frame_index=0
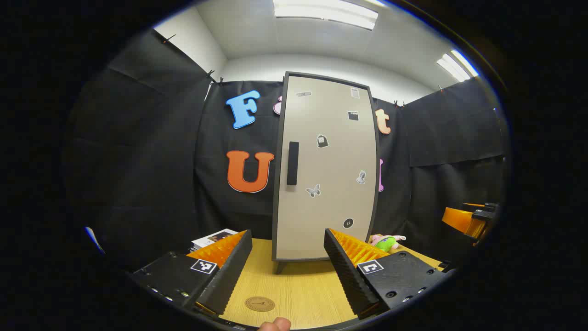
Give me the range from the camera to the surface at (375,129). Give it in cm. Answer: 48.4 cm
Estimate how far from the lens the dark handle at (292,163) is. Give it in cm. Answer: 45.4 cm
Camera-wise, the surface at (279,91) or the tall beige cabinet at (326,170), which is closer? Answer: the tall beige cabinet at (326,170)
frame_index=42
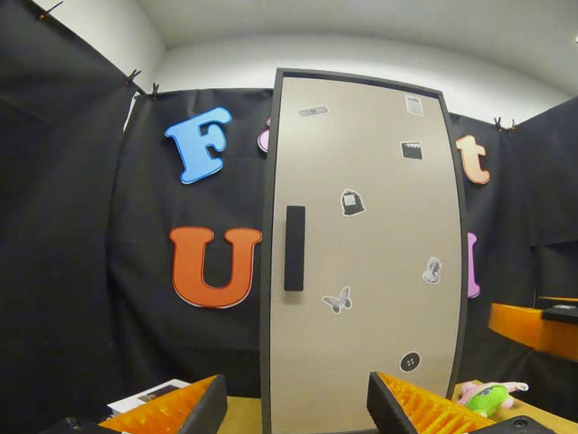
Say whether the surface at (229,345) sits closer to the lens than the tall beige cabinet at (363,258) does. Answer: no
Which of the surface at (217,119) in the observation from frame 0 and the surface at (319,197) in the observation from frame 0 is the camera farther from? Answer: the surface at (217,119) in the observation from frame 0
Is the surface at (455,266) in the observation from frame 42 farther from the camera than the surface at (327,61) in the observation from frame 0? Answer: no
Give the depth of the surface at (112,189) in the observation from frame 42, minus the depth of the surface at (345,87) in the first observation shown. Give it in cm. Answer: 43.6 cm
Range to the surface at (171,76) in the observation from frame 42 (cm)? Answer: 148.3 cm
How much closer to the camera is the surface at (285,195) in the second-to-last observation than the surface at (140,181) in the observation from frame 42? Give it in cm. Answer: 51.5 cm
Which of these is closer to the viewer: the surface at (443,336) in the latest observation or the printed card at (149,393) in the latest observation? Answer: the surface at (443,336) in the latest observation
